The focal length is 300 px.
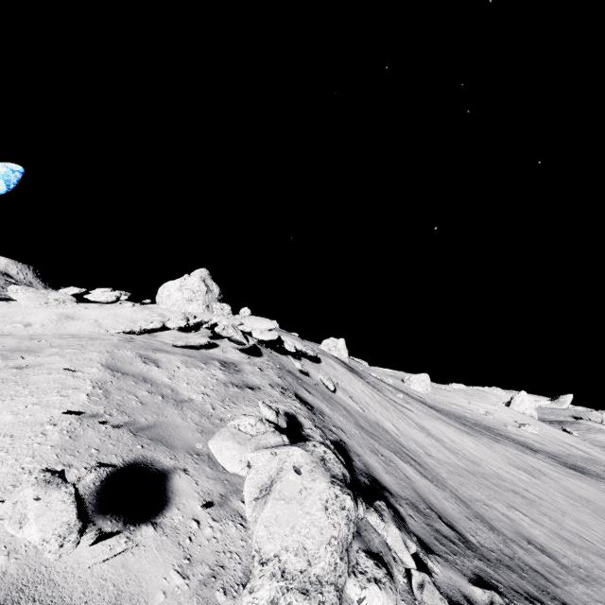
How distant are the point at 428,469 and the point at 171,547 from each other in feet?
28.8

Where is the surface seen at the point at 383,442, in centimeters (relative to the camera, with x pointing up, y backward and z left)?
(-395, -852, -228)

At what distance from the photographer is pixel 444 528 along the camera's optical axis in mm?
5719

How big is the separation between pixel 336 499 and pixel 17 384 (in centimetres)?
486

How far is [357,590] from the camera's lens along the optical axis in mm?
2406

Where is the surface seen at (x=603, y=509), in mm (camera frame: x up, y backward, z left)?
(-10264, -15031, -14961)

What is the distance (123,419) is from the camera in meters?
4.11

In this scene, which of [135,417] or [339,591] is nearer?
[339,591]

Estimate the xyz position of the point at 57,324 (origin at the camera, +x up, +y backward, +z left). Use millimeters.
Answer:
(-842, -11461, 9294)

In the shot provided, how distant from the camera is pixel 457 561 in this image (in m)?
4.69

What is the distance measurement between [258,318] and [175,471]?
9146mm

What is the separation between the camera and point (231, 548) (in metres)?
2.91

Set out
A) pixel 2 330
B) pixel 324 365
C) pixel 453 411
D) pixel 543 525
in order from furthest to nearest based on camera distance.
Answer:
pixel 453 411
pixel 324 365
pixel 2 330
pixel 543 525

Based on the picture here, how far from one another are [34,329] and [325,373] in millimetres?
10654

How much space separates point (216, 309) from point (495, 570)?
14.2 m

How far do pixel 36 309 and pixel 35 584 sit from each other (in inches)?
567

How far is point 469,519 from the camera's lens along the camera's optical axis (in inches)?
273

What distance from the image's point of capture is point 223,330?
7.75m

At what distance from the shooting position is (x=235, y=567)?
2.75 metres

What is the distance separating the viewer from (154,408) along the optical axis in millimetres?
4797

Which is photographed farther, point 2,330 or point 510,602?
point 2,330

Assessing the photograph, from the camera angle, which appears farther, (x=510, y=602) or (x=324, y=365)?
(x=324, y=365)

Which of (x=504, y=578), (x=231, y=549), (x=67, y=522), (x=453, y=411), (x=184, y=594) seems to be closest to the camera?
(x=67, y=522)
